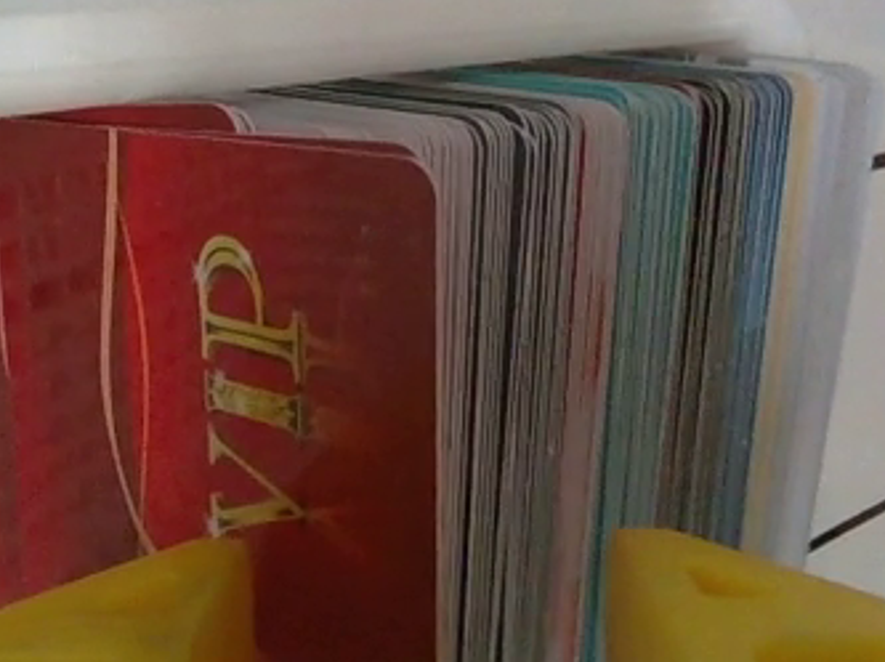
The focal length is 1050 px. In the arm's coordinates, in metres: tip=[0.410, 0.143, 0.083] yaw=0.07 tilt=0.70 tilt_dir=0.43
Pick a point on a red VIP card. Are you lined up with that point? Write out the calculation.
Red VIP card: pixel (187, 354)
Spot straight below the gripper: (426, 587)
Offset right in the image ≈ -0.011 m
Offset up in the image ≈ 0.018 m
Image right, in the arm's axes = (cos(yaw), sin(yaw)) = (cos(0.07), sin(0.07)) = (0.998, 0.070)
Image up, in the arm's axes = (-sin(yaw), cos(yaw)) = (-0.070, 0.998)
Move = offset right × image right + offset up × image up = -0.011 × (0.998, 0.070) + 0.018 × (-0.070, 0.998) = (-0.012, 0.017) m
Target = tip + move = (0.410, 0.143) + (-0.012, 0.017) = (0.398, 0.160) m
Distance to move = √((-0.012)² + 0.017²) = 0.021 m
Lined up (within 0.02 m)? 0.021 ≥ 0.02, so no
